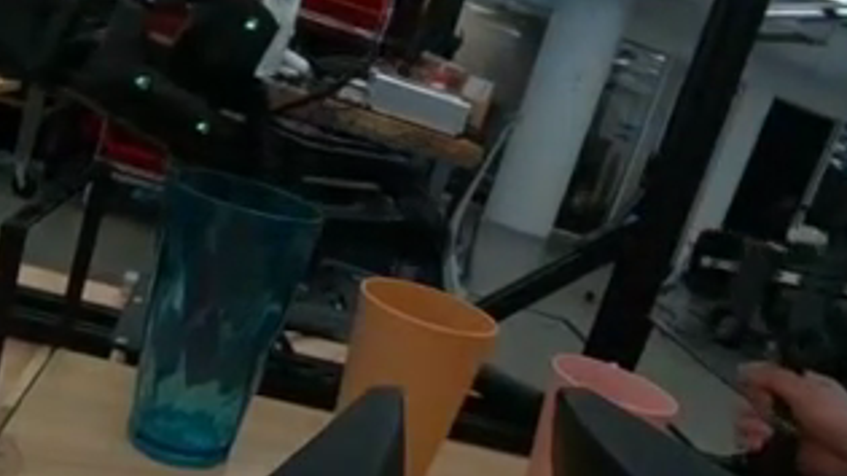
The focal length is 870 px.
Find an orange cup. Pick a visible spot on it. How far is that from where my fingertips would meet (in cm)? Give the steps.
Where the fingertips would meet: pixel (495, 438), depth: about 11.0 cm
Orange cup: pixel (423, 334), depth: about 48.6 cm
Forward = object depth - fingertip depth = 48.6 - 11.0 = 37.6 cm
Right of the fingertips: about -0.5 cm
Down from the fingertips: about 0.8 cm
Straight-line distance = sqrt(forward^2 + right^2 + down^2) = sqrt(37.6^2 + (-0.5)^2 + 0.8^2) = 37.6 cm
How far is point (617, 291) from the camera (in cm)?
78.7
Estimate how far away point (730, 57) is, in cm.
73.3
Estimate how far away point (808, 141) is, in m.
4.92
